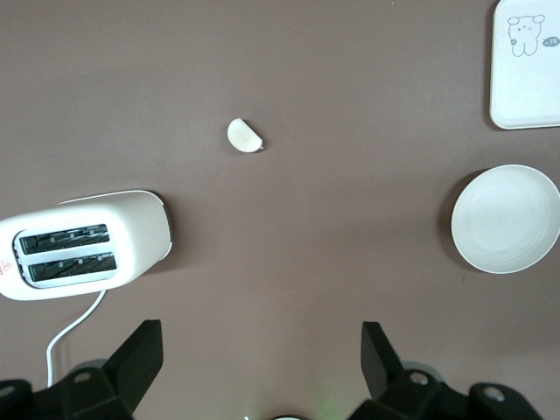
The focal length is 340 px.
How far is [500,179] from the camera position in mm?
605

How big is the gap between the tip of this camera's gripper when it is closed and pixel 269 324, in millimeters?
524

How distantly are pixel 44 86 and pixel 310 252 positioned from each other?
0.561 metres

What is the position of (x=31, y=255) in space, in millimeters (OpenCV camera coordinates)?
(-364, 60, 488)

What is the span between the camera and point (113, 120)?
0.602 m

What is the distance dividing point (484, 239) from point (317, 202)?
0.319 metres

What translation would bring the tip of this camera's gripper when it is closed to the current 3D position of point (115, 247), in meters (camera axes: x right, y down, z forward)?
(-0.227, -0.015, 0.313)

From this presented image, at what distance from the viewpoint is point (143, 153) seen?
61.2 cm

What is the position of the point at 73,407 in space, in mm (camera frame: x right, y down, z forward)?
(-55, 51, 89)

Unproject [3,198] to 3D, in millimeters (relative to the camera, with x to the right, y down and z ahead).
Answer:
(-521, -29, 628)

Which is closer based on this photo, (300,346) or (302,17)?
(302,17)

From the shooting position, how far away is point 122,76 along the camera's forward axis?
58.9 centimetres

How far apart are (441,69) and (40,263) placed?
715 mm

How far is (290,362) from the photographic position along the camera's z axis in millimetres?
678

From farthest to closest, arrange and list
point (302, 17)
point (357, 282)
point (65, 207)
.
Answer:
point (357, 282), point (302, 17), point (65, 207)

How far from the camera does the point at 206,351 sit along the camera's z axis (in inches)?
26.62

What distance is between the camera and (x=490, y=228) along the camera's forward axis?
2.043ft

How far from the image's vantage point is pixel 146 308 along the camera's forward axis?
2.172 ft

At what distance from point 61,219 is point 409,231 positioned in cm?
57.0

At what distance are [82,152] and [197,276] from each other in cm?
30.8

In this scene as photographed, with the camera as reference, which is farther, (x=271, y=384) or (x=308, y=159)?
(x=271, y=384)

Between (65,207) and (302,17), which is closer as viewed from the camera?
(65,207)

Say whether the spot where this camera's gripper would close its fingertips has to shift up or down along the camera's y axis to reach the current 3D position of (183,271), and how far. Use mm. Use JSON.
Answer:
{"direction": "down", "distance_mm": 49}

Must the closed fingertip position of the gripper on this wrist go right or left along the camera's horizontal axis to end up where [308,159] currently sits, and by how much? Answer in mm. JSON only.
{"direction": "right", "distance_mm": 57}

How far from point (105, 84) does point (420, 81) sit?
551mm

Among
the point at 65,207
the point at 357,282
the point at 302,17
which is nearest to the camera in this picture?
the point at 65,207

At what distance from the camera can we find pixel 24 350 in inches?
26.67
